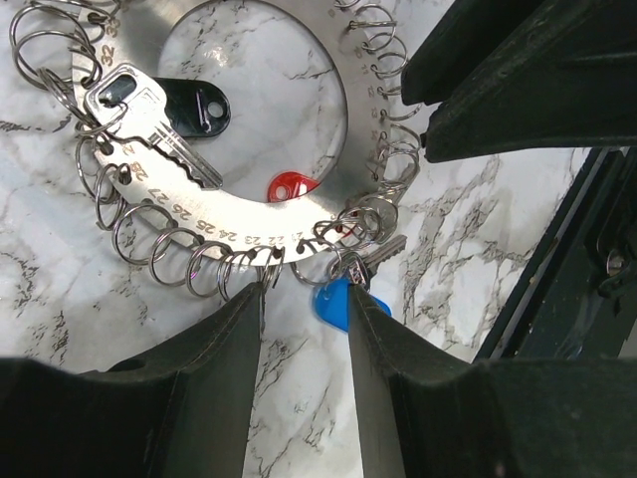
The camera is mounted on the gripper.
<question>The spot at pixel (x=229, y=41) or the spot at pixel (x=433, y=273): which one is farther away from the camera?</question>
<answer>the spot at pixel (x=433, y=273)</answer>
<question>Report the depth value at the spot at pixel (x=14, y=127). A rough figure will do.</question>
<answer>approx. 0.13 m</answer>
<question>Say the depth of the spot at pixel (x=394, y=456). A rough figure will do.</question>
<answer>approx. 0.06 m</answer>
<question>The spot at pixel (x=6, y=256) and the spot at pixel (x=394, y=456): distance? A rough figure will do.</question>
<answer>approx. 0.13 m</answer>
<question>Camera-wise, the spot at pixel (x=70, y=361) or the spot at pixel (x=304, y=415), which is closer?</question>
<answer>the spot at pixel (x=70, y=361)</answer>
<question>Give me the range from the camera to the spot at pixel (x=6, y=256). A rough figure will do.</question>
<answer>approx. 0.12 m</answer>
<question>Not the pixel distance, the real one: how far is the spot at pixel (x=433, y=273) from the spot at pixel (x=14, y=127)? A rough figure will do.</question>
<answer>approx. 0.20 m</answer>
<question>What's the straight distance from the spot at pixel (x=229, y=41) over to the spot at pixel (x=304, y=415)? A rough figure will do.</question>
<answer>approx. 0.17 m</answer>
